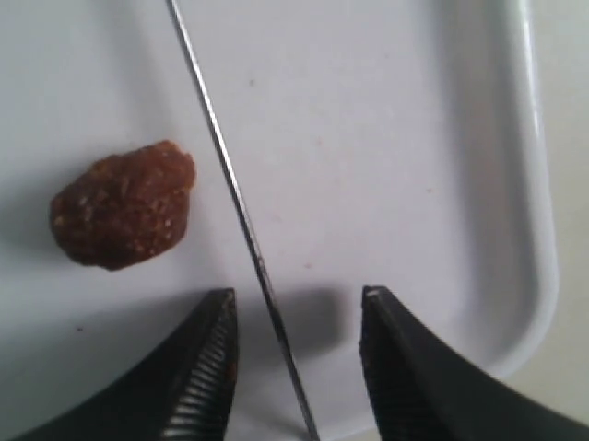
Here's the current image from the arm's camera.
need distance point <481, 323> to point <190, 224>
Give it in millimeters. approximately 88 millimeters
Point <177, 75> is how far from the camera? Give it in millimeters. approximately 102 millimeters
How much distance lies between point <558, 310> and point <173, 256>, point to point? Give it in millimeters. approximately 113 millimeters
